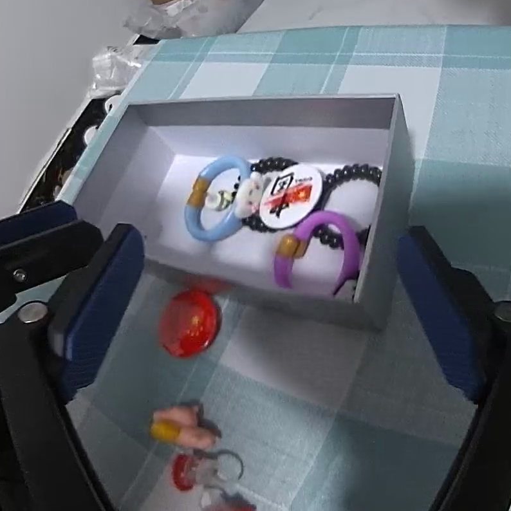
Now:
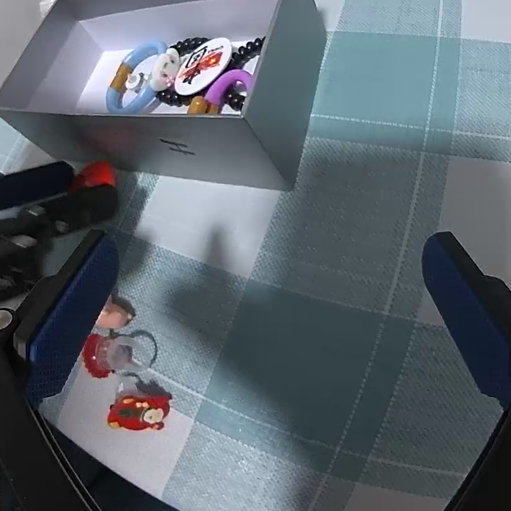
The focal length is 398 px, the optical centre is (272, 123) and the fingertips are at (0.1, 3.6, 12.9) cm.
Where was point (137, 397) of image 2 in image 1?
[222, 508]
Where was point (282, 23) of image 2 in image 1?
[388, 185]
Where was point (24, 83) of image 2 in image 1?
[96, 193]
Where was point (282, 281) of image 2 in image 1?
[368, 415]
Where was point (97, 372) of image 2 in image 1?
[182, 485]
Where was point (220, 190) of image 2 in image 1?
[308, 325]
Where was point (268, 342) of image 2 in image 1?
[353, 466]
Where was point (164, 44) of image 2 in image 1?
[244, 161]
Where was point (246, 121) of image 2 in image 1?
[359, 305]
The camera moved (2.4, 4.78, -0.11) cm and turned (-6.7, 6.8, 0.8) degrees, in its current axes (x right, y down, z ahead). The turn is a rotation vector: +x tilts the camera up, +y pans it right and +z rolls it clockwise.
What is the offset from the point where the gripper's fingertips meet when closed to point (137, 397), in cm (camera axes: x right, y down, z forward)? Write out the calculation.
In image 1: (222, 508)
Lens distortion: too large to triangulate
Depth by eye ~ 13.1 cm
Right of the camera ~ -5.7 cm
Down from the camera ~ 11.6 cm
Offset = (right, down, depth) - fingertips = (-5.7, 11.6, 13.1) - (0.1, 3.6, 12.9) = (-5.8, 8.0, 0.2) cm
Is that point where the fingertips would close? no
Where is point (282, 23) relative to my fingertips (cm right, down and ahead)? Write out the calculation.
In image 1: (388, 185)
Lens distortion: small
Without the rotation = (388, 185) rotated by (6.7, -6.8, -0.8) degrees = (338, 136)
Disparity in y = 136 - 23 = 113 px
Pixels from centre = 136 - 123 = 13 px
Depth = (focal length * move down - pixels from centre * move ahead) / disparity = (398 * 4.78 - 13 * (-0.11)) / 113 = (1902.44 - (-1.43)) / 113 = 1903.87 / 113 = 16.8 cm
Right of the camera = (x - centre x) * depth / focal length = (282 - 272) * 16.8 / 398 = 0.4 cm
Down from the camera = (y - centre y) * depth / focal length = (23 - 123) * 16.8 / 398 = -4.2 cm
Offset = (right, down, depth) - fingertips = (0.4, -4.2, 16.8) - (0.1, 3.6, 12.9) = (0.3, -7.8, 3.9) cm
Is that point where the fingertips would close? no
